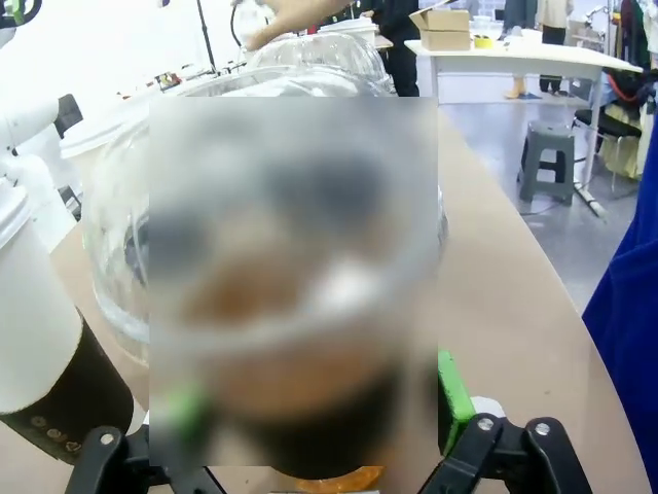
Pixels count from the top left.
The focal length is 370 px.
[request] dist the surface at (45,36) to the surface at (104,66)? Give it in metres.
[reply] Approximately 0.71 metres.
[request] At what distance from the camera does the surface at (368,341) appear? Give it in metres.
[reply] Approximately 0.10 metres.
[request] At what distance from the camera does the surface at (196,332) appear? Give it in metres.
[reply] Approximately 0.09 metres.
